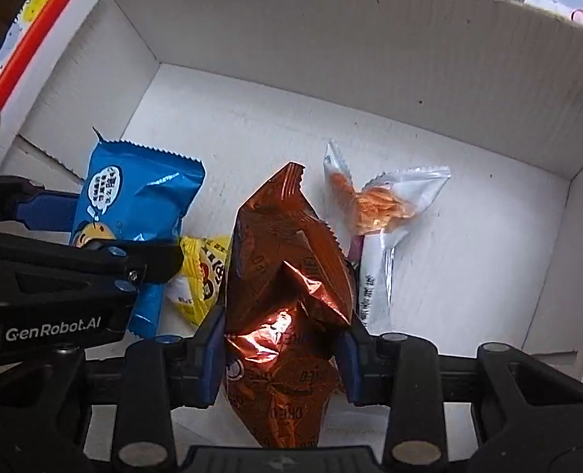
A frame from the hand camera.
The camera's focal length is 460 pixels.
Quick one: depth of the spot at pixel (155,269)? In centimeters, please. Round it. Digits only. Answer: 19
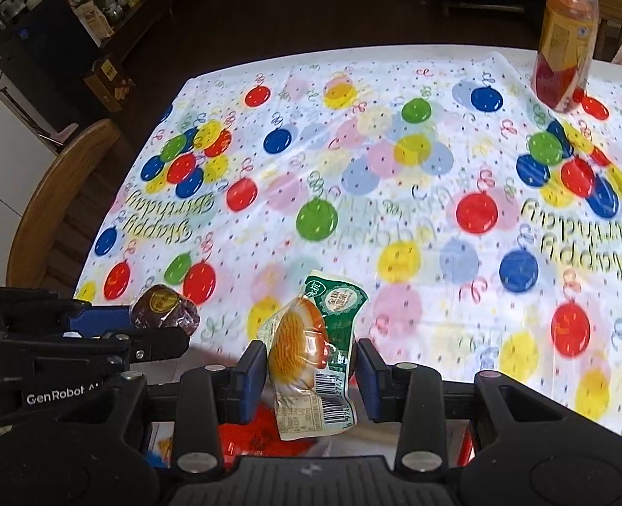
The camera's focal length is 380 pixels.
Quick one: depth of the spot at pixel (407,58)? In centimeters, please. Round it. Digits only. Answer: 50
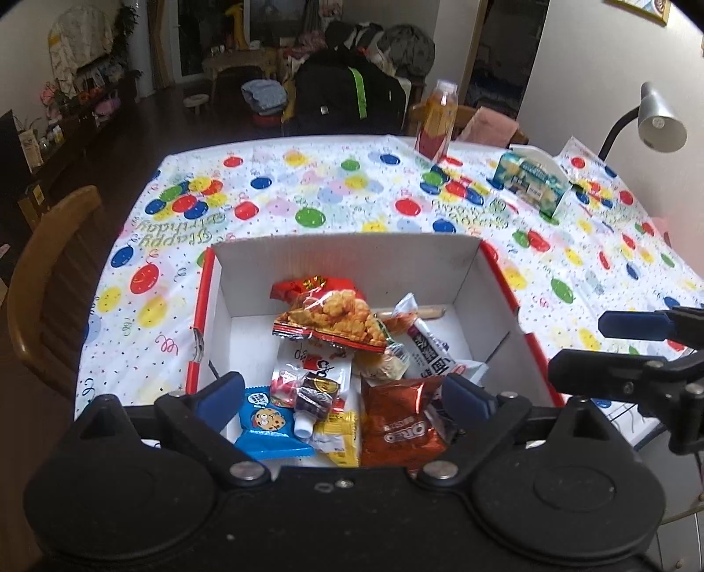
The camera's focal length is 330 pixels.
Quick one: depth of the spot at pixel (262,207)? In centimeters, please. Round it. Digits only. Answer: 50
